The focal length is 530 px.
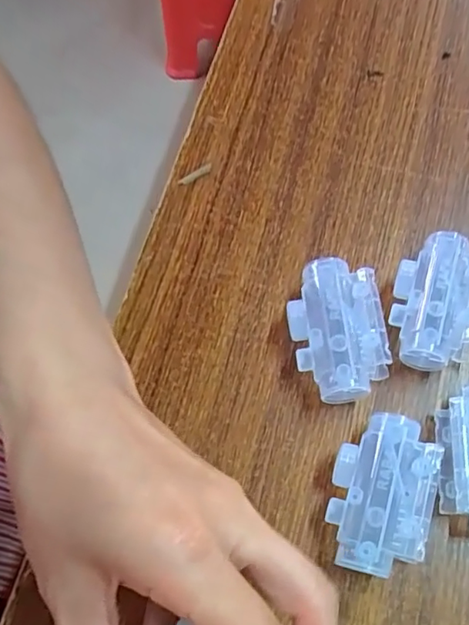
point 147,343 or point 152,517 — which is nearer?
point 152,517

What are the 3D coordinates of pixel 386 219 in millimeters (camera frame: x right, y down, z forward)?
(87, -51, 296)

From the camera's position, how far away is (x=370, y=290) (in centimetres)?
25.1

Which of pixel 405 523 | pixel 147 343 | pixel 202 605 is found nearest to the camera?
pixel 202 605

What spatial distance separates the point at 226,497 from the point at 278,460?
0.081 metres

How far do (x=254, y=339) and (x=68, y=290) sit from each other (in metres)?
0.093

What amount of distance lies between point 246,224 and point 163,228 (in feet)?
0.150

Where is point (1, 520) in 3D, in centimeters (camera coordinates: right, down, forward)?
(-15.8, 14.7, 38.2)

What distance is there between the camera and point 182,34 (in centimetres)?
116.7

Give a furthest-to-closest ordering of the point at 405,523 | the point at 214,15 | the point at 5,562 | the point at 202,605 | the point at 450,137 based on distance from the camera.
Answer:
1. the point at 214,15
2. the point at 5,562
3. the point at 450,137
4. the point at 405,523
5. the point at 202,605

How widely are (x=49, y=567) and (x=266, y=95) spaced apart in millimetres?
279

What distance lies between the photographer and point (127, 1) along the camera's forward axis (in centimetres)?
123.6

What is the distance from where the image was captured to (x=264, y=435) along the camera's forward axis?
256 millimetres

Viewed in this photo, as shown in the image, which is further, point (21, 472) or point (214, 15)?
point (214, 15)

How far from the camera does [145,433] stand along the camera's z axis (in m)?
0.192

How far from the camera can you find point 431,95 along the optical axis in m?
0.328

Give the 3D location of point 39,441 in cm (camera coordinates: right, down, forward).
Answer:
(-6.3, 4.5, 18.5)

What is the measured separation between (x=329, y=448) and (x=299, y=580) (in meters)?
0.093

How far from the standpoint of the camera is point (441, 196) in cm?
29.9

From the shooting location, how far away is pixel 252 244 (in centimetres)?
30.0

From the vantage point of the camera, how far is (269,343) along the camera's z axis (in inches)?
10.88

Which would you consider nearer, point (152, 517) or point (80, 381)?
point (152, 517)

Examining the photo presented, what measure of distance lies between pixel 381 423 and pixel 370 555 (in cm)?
5.7
